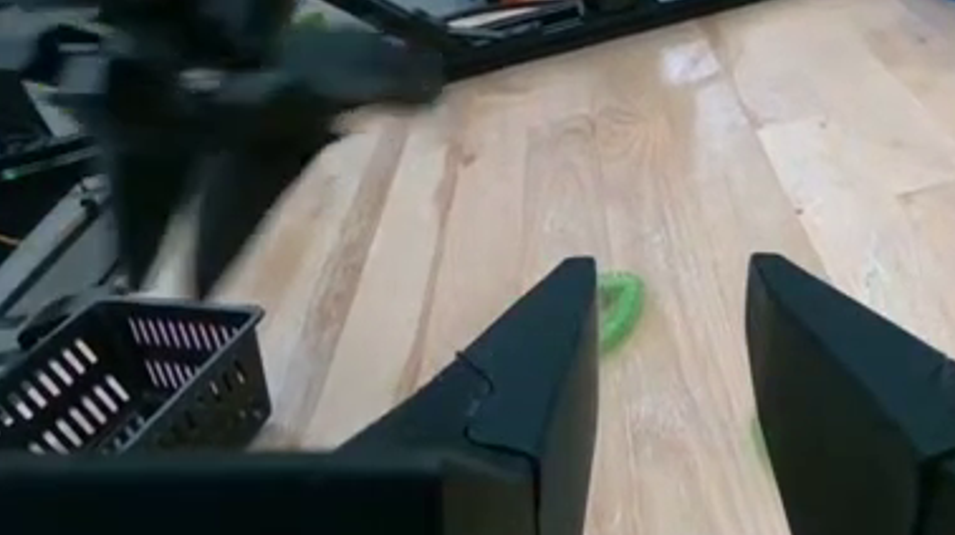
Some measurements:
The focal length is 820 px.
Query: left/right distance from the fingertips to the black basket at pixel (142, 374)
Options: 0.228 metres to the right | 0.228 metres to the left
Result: 0.228 metres to the left
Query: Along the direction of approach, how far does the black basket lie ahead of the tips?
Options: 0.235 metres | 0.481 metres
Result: 0.235 metres
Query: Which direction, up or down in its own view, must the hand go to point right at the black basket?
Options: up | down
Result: down
